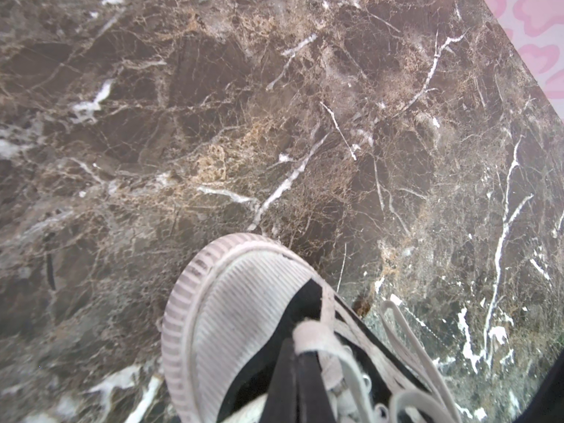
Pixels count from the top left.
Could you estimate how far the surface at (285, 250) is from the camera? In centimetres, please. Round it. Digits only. 13
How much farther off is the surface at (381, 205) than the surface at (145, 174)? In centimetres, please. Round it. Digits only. 6
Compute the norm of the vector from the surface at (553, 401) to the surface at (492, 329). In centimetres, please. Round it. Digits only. 18
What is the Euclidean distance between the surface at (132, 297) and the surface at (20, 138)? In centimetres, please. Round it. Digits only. 9
